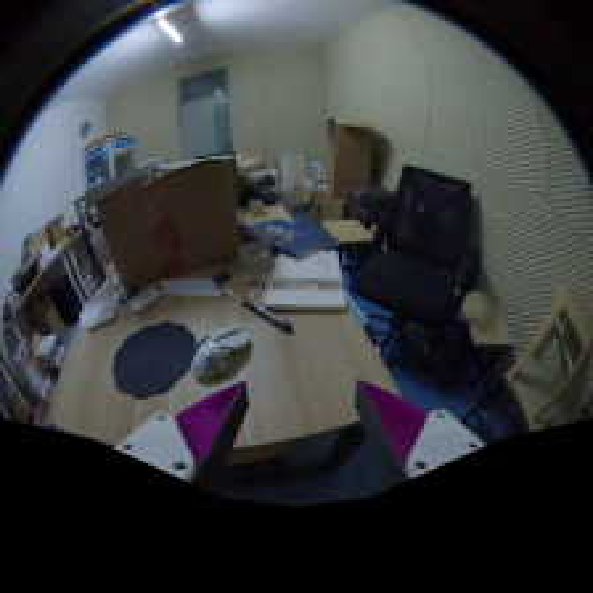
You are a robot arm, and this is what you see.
In reality, the small grey mouse is 65 millimetres wide.
The distance of the small grey mouse at (226, 348) from the large cardboard box at (165, 218) is about 413 millimetres.
In this image, the depth of the small grey mouse is roughly 381 millimetres.
The image puts the wooden table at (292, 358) at a depth of 401 millimetres.
The wooden table and the black office chair at (419, 252) are 1151 millimetres apart.
